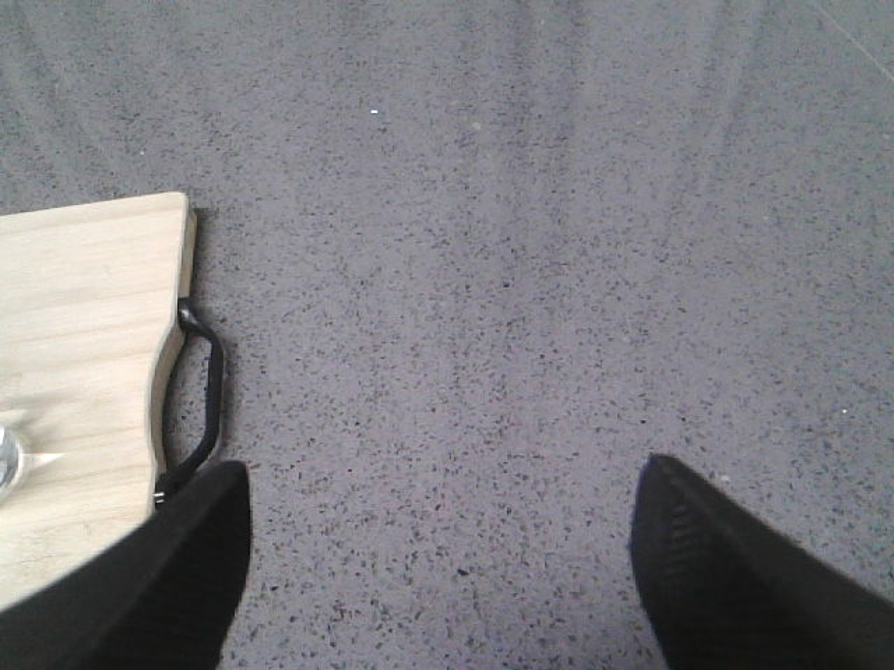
Q1. For alignment with the black strap handle @ <172, 480>, is a left correction of the hand required? Write 1 for yes and 0 for no.
A1. 1

Q2. How far forward along the gripper's axis does the pale wooden board @ <94, 275> sit relative to the gripper's fingertips?
A2. Roughly 24.0cm.

Q3. How far should the hand move laterally to line up with the pale wooden board @ <94, 275>?
A3. Left: 17.9cm.

Q4. How far is the black strap handle @ <172, 480> in front of your fingers, counting only the gripper's forward direction?
A4. Roughly 14.2cm.

